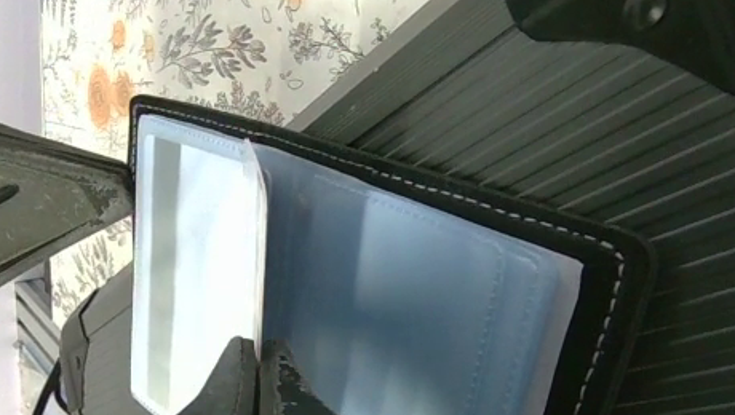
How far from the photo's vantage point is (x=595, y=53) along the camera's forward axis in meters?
0.11

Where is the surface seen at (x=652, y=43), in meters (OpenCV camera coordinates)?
(0.039, -0.023, 0.105)

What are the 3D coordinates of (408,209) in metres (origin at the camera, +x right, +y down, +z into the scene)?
(0.007, 0.001, 0.131)

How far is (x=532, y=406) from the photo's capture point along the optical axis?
0.373 ft

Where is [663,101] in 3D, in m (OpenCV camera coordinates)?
(0.041, -0.015, 0.105)

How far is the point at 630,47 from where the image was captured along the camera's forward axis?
0.356ft

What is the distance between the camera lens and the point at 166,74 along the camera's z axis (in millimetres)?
408

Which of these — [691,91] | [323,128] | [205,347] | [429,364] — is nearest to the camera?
[691,91]

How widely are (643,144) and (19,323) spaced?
74.3 centimetres

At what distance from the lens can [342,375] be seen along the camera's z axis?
0.15 meters

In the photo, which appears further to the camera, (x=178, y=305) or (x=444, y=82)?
(x=178, y=305)

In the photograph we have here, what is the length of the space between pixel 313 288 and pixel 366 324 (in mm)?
17

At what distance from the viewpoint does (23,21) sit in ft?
2.08

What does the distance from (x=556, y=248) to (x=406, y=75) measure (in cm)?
4.9

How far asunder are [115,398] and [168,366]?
0.08 m

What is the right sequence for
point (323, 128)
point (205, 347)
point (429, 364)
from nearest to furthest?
1. point (429, 364)
2. point (323, 128)
3. point (205, 347)

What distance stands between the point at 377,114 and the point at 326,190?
1.9 cm

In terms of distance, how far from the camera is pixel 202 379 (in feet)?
0.61

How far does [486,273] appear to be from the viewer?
11.9 cm

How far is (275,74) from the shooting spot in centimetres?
33.2

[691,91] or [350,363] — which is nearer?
[691,91]

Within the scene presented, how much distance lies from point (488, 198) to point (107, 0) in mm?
412

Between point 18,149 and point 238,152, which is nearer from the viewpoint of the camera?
point 238,152
